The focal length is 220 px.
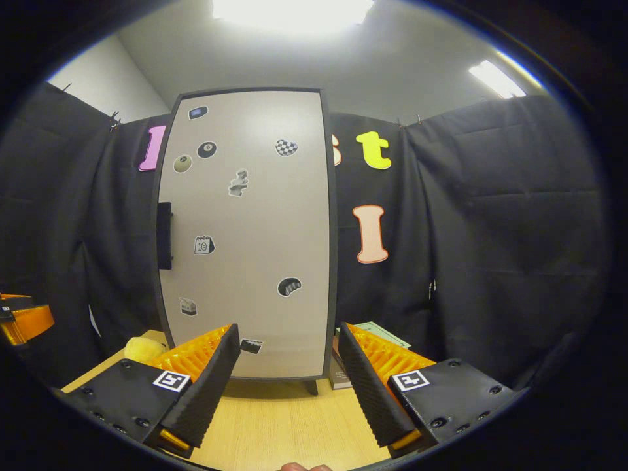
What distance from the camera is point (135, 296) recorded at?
65.4 centimetres

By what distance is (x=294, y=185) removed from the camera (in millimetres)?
392

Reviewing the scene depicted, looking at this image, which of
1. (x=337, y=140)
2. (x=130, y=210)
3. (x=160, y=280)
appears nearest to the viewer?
(x=160, y=280)

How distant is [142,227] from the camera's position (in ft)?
2.31

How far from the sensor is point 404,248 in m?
0.95

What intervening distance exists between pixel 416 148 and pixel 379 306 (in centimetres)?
94.8

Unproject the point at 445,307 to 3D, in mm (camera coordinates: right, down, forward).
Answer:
(573, 337, 710)

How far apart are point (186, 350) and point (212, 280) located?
0.30 metres

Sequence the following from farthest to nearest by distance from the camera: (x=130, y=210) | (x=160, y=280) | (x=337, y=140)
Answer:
(x=337, y=140) → (x=130, y=210) → (x=160, y=280)

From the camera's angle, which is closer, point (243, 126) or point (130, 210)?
point (243, 126)

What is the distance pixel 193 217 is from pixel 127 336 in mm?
946

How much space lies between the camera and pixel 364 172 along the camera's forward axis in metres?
1.03

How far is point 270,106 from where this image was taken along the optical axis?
38.3cm

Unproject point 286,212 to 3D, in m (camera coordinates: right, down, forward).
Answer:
(-0.050, -0.048, 0.389)

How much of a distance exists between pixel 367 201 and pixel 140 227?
111.0cm

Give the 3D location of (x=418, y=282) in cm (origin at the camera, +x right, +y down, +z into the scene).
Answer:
(48.8, 23.6, 85.3)

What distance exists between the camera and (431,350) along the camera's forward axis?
74.1 centimetres

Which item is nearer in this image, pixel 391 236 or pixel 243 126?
pixel 243 126

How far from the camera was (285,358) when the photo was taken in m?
0.38

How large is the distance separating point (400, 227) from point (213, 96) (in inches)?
38.25

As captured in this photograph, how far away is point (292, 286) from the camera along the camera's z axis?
1.278ft

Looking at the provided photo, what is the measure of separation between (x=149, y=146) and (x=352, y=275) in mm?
1294
